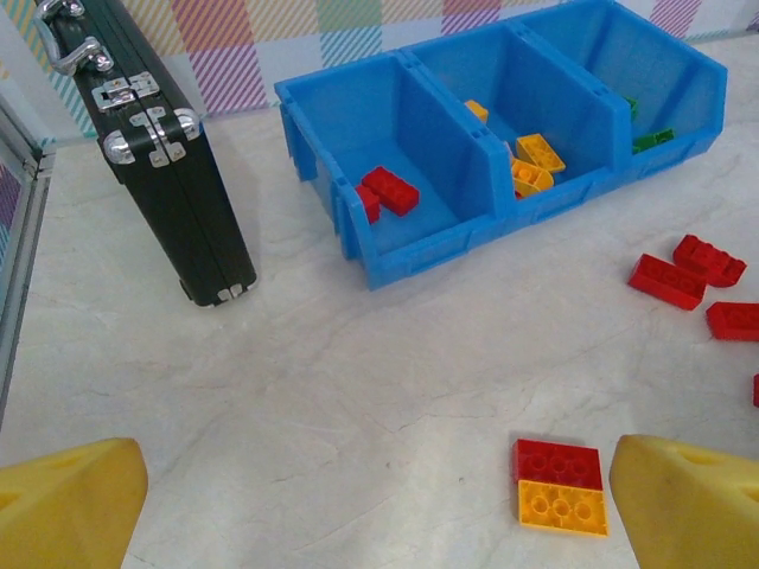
Q: Figure out the distance from the fingertips to the case at pixel (166, 178). Round it. Use a full sentence.
A: The gap from the gripper tips to the case at pixel (166, 178) is around 29 cm.
Q: How far is it from the fingertips to the containers at pixel (428, 255)? Round it. Reply in plain English.
A: Distance from the fingertips to the containers at pixel (428, 255): 37 cm.
